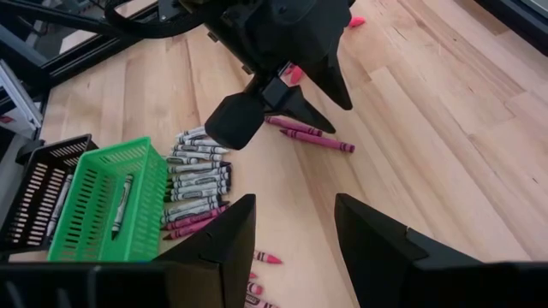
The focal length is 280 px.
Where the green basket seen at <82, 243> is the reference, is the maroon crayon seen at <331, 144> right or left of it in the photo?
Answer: right
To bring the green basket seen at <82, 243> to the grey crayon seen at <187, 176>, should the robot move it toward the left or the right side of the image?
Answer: right
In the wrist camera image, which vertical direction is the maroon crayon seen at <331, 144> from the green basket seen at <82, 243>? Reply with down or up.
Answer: up
